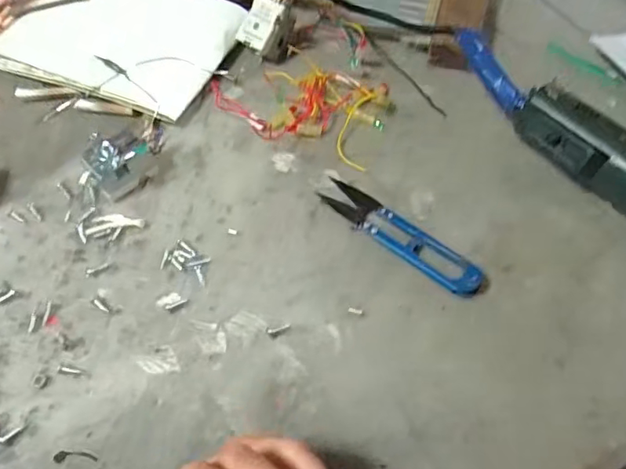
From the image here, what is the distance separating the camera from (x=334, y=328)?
1.002ft

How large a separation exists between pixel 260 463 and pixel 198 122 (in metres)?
0.261

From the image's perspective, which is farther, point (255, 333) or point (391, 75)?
point (391, 75)

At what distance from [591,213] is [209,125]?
0.869 ft

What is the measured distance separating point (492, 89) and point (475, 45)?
0.123 ft

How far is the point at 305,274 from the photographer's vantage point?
1.061ft

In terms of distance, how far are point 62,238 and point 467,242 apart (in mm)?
254

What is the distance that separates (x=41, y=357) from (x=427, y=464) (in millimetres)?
213

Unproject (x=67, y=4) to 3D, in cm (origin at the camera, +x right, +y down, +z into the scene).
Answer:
(-20.6, -19.3, 45.2)

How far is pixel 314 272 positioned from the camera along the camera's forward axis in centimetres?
32.4

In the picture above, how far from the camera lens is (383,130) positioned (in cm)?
38.4

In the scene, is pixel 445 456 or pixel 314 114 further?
pixel 314 114

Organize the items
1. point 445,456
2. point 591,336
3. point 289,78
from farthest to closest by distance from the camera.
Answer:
point 289,78 > point 591,336 > point 445,456

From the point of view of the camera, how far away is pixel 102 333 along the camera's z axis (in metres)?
0.304

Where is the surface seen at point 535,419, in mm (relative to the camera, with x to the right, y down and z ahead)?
(114, 95, 277)

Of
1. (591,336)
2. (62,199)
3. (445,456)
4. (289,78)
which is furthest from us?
(289,78)

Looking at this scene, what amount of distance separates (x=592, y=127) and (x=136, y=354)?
0.302 metres

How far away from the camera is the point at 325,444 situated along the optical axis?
27.2cm

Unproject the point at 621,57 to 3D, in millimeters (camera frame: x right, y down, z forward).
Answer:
(236, -135, 413)

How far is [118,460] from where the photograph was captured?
0.268 meters

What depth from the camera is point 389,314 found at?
0.308 meters

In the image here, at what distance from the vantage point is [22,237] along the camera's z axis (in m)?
0.341

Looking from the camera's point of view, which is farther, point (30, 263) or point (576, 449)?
point (30, 263)
